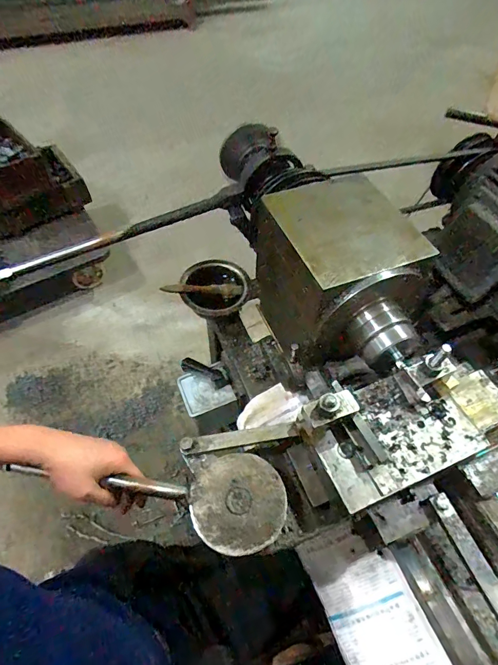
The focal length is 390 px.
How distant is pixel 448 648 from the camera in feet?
1.259

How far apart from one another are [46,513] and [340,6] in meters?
1.425

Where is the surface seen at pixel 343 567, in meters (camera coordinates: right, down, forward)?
(0.123, 0.305, 0.501)

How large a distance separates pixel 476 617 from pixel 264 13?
693mm

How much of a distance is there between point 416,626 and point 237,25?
695 mm

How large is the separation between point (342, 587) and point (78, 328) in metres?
1.420

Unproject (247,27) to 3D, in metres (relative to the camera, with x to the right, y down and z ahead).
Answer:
(-0.002, -0.329, 0.416)

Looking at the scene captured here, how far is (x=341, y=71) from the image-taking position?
0.634 m

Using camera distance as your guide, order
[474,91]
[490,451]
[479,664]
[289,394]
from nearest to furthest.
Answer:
1. [479,664]
2. [490,451]
3. [289,394]
4. [474,91]

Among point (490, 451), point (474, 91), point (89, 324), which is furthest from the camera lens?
point (89, 324)

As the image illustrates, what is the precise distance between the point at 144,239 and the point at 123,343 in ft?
1.388

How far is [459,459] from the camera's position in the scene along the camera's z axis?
407mm

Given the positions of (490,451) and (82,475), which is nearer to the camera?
(82,475)

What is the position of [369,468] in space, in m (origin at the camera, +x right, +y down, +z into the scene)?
(0.124, 0.140, 0.398)

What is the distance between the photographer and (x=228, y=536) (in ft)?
1.278

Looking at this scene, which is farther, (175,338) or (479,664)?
(175,338)

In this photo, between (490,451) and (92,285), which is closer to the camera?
(490,451)

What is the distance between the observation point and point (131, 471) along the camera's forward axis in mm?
431

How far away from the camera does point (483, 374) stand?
1.676ft

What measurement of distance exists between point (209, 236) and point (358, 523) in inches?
51.04

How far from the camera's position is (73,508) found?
1.210 meters

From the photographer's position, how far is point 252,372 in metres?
0.704

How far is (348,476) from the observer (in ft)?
1.300
